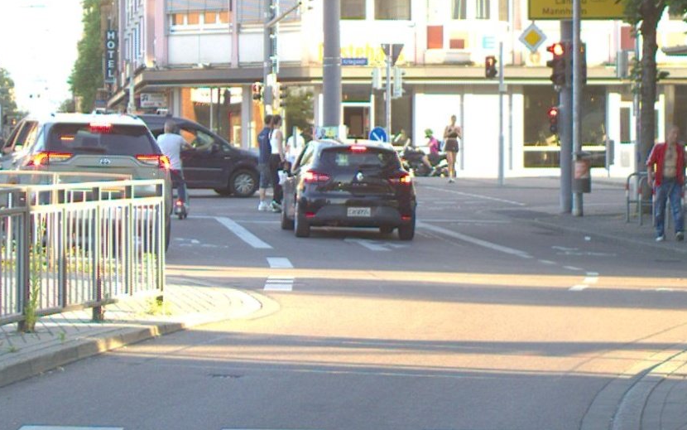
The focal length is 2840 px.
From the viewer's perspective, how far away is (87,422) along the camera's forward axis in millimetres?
14765

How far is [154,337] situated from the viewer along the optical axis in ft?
62.0

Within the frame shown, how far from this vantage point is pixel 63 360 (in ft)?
56.1

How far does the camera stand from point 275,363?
59.6 ft

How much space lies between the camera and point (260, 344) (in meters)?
19.6

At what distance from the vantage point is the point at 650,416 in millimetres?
15324

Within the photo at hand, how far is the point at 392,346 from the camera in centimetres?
1983

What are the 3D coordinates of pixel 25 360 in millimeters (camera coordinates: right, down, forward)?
(-1913, 872, 16997)

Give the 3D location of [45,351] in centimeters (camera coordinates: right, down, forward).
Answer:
(-185, 85, 1757)

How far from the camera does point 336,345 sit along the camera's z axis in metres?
19.8

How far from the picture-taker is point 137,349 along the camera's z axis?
18.4 meters
